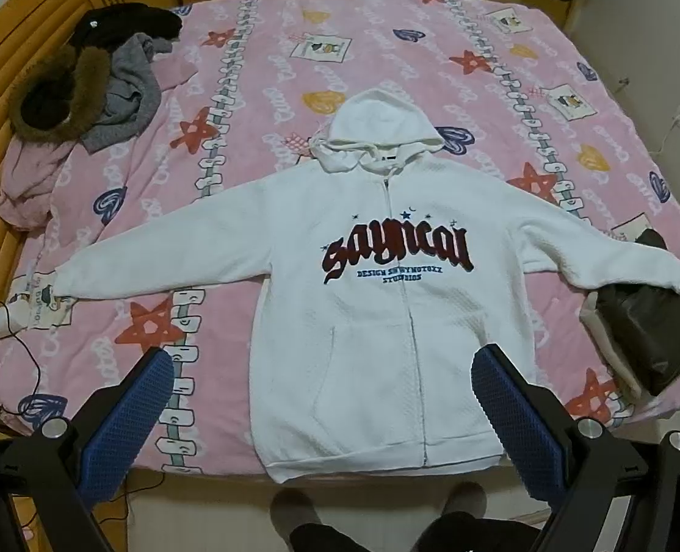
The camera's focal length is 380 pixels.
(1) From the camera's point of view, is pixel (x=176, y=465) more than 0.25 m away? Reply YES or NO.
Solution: YES
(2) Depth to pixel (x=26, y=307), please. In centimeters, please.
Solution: Around 67.4 cm
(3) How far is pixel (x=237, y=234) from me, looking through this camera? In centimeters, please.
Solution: Around 78.0 cm
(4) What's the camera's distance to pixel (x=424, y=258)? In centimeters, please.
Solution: Around 75.4 cm
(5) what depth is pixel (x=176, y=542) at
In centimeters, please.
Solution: Around 85.3 cm
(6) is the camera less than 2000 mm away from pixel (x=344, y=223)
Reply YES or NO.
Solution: YES
